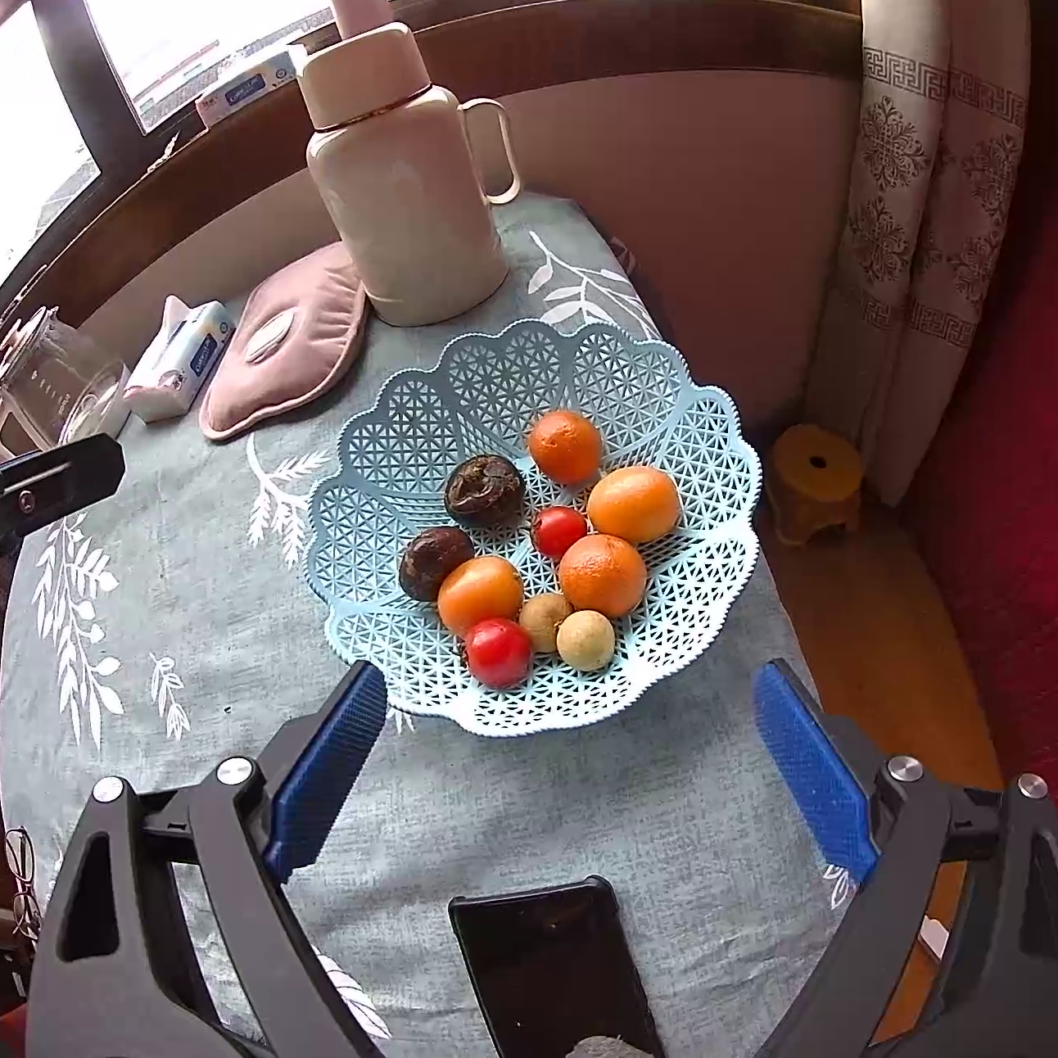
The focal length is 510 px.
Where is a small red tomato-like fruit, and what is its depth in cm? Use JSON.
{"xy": [499, 649], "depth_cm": 20.6}
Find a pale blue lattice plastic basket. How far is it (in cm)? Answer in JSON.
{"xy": [486, 391], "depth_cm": 28.7}
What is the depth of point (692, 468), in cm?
24.7
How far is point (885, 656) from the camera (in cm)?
82.7
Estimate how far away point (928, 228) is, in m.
0.479
